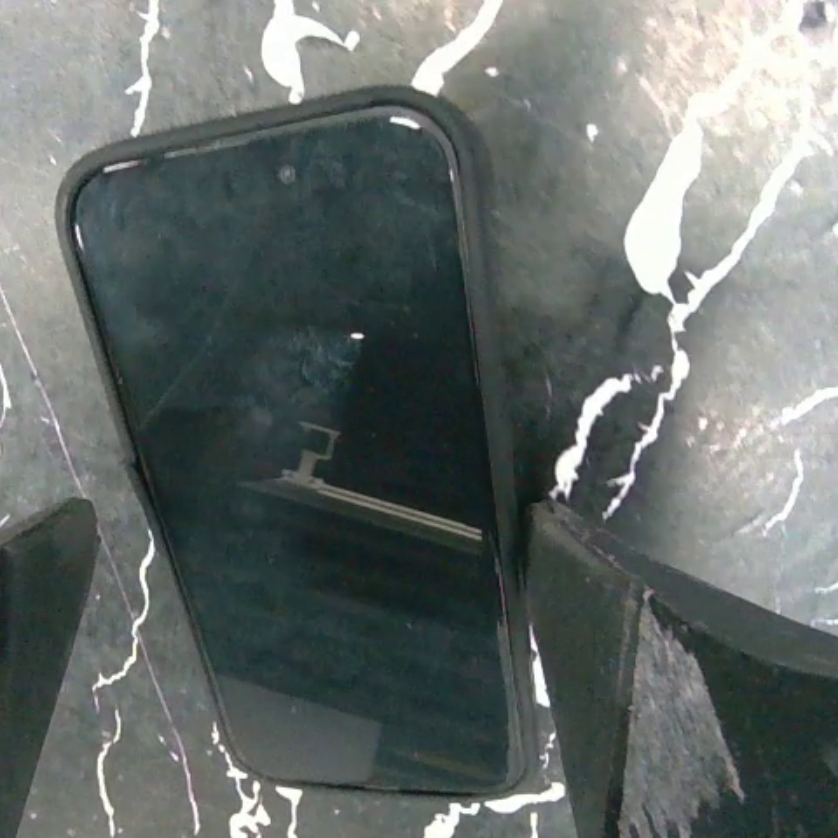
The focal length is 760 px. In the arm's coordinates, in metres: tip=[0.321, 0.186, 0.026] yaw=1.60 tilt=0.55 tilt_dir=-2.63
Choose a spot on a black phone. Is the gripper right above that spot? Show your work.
Black phone: at (273, 236)
Where the gripper would land: (309, 507)
Gap right in the picture ≈ -0.005 m
Gap up in the picture ≈ 0.053 m
Picture right, in the arm's axes = (cos(yaw), sin(yaw)) = (cos(1.60), sin(1.60)) = (-0.029, 1.000)
Picture up, in the arm's axes = (-sin(yaw), cos(yaw)) = (-1.000, -0.029)
Move = gap right * picture right + gap up * picture up = -0.005 * (-0.029, 1.000) + 0.053 * (-1.000, -0.029) = (-0.053, -0.007) m
Goal = tip + move = (0.321, 0.186) + (-0.053, -0.007) = (0.268, 0.179) m
Length of the move = sqrt((-0.053)^2 + (-0.007)^2) = 0.053 m
Lined up (within 0.02 m)? 0.053 >= 0.02, so no
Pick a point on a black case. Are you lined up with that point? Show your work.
Black case: at (376, 96)
Where the gripper would land: (309, 507)
Gap right in the picture ≈ 0.011 m
Gap up in the picture ≈ 0.077 m
Picture right, in the arm's axes = (cos(yaw), sin(yaw)) = (cos(1.60), sin(1.60)) = (-0.029, 1.000)
Picture up, in the arm's axes = (-sin(yaw), cos(yaw)) = (-1.000, -0.029)
Move = gap right * picture right + gap up * picture up = 0.011 * (-0.029, 1.000) + 0.077 * (-1.000, -0.029) = (-0.077, 0.009) m
Goal = tip + move = (0.321, 0.186) + (-0.077, 0.009) = (0.244, 0.195) m
Length of the move = sqrt((-0.077)^2 + 0.009^2) = 0.078 m
Lined up (within 0.02 m)? 0.078 >= 0.02, so no
